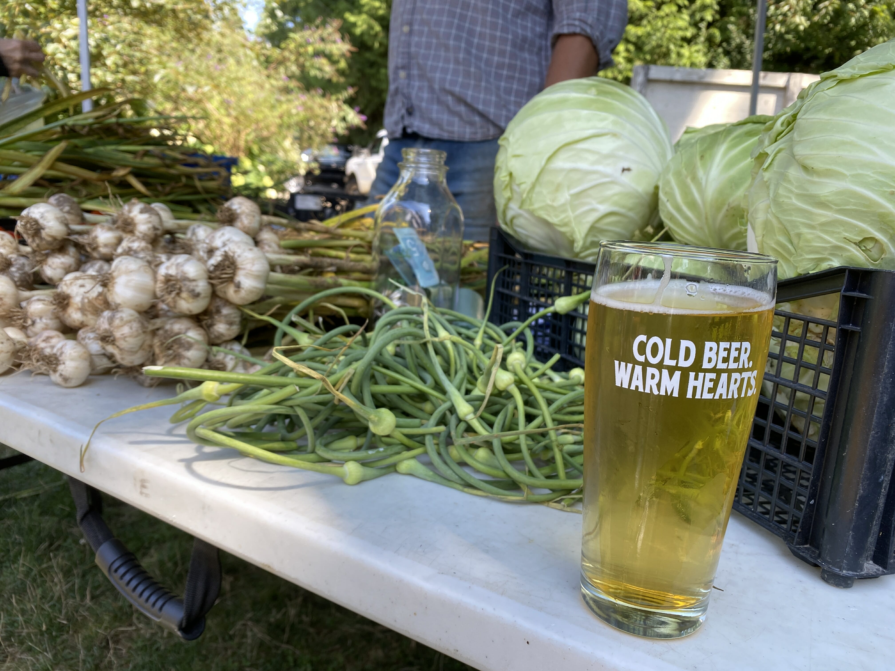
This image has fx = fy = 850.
Q: Of point (632, 309) and the glass bottle, which has the smaller depth?
A: Point (632, 309).
Q: Between point (715, 367) and point (569, 138), which is at greater depth?
A: Point (569, 138).
Q: Figure out whether point (521, 566) or the green cabbage head at (580, 166) is nearer the camera.
A: Point (521, 566).
Q: Give me the direct distance from the green cabbage head at (580, 166) to the glass bottle at (418, 233). (in metres)
A: Approx. 0.205 metres.
Q: How long would a straight line from point (632, 309) to point (569, 138) be? (in metres)
A: Approx. 0.388 metres.
Q: distance from point (715, 367) to point (521, 566)? (in metres)
A: Approx. 0.162 metres.
